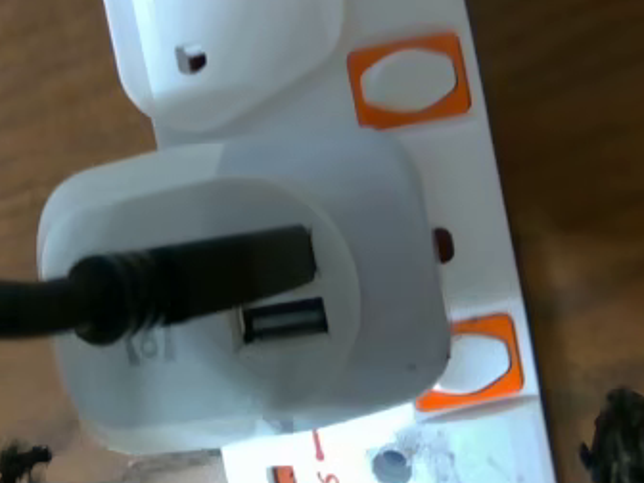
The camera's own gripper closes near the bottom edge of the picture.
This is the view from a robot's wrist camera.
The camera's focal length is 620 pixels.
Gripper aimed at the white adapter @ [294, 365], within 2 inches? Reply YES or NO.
YES.
